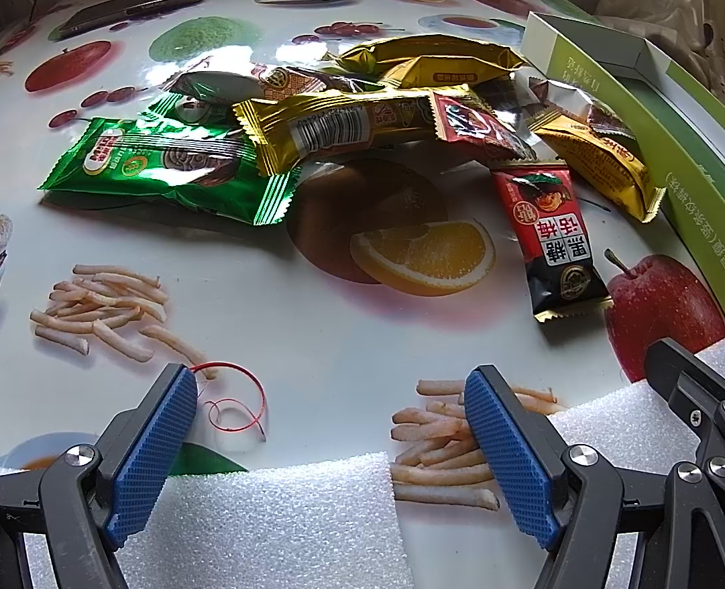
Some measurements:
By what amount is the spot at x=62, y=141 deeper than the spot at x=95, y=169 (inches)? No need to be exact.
About 1 inch further away.

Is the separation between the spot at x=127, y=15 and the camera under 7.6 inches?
No

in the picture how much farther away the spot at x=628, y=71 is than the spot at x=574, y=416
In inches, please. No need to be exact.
The spot at x=628, y=71 is farther by 6 inches.

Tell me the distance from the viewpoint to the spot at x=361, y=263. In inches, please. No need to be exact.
Roughly 6 inches.

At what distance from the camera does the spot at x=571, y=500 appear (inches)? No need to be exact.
That's 3 inches.

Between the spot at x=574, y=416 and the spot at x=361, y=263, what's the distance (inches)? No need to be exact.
The distance is about 4 inches.

